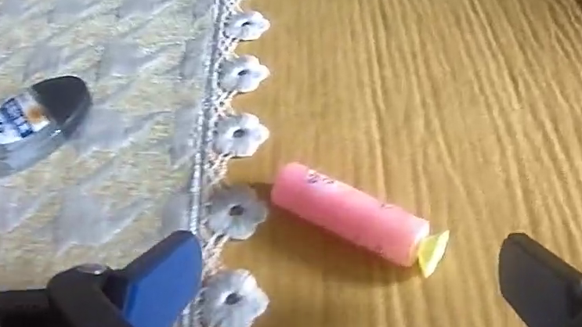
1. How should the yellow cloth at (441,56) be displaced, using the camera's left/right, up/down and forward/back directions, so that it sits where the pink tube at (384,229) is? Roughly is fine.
Left 1 inch, then down 2 inches, then back 3 inches
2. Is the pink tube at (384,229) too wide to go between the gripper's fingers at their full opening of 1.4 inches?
No
